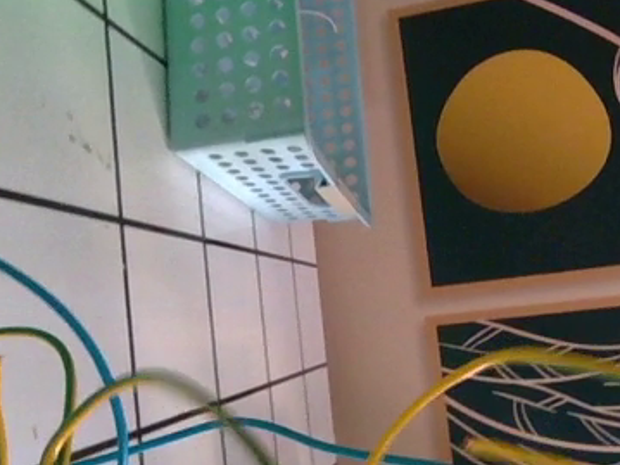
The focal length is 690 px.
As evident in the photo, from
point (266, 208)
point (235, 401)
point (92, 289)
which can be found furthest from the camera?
point (266, 208)

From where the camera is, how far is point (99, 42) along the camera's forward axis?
32.9 cm

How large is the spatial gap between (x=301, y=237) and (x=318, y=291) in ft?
0.224

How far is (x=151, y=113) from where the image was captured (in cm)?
37.5

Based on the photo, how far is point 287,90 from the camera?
36.8cm

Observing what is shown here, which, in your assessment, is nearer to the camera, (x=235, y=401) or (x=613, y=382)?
(x=235, y=401)

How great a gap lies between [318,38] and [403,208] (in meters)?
0.240

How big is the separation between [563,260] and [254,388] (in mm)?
397

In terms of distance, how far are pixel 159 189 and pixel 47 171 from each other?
0.100 m

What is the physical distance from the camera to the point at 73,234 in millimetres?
286

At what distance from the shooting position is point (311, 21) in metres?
0.595

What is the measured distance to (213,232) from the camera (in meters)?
0.439

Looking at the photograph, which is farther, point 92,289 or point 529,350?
point 529,350

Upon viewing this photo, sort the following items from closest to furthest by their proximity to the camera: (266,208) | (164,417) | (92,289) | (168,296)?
(92,289), (164,417), (168,296), (266,208)

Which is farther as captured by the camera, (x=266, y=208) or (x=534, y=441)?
(x=534, y=441)

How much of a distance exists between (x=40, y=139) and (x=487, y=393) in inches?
22.58

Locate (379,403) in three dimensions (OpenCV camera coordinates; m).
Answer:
(0.076, 0.188, 0.740)

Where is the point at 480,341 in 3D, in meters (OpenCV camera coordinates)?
(0.183, 0.117, 0.727)

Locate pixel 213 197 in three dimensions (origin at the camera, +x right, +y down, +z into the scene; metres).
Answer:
(-0.063, -0.022, 0.447)

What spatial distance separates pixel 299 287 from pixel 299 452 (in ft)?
0.487

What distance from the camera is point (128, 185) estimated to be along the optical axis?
0.339 meters

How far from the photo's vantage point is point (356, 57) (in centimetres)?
58.0

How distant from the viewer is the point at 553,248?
720 mm
